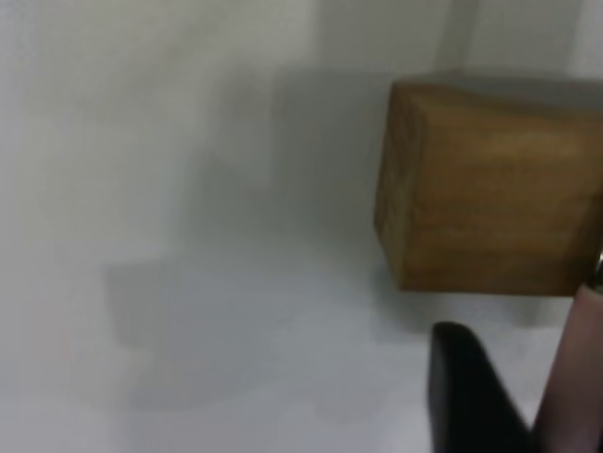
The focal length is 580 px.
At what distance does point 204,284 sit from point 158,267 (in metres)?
0.011

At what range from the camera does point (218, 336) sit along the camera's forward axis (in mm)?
142

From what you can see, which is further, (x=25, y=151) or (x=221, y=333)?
(x=221, y=333)

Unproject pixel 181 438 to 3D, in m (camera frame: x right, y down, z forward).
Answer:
(-0.034, 0.054, 0.154)

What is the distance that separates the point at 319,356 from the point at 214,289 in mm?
32

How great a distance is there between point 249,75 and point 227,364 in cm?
7.2

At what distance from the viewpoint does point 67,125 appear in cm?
11.8

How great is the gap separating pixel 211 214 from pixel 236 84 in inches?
1.15

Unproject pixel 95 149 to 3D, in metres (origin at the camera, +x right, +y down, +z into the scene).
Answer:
(-0.044, -0.017, 0.121)

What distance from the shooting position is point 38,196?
124 millimetres

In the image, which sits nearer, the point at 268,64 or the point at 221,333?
the point at 268,64

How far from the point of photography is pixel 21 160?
120mm

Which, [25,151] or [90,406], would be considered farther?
[90,406]

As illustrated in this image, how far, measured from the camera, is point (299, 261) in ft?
0.441

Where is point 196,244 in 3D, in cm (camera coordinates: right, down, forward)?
(-2.5, 0.3, 13.1)

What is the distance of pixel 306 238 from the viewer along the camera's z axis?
0.431ft

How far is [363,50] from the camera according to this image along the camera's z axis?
11.4 cm

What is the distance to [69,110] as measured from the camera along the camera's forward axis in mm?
117

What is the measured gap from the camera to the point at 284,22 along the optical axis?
0.112 meters

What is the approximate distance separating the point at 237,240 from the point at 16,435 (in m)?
0.078
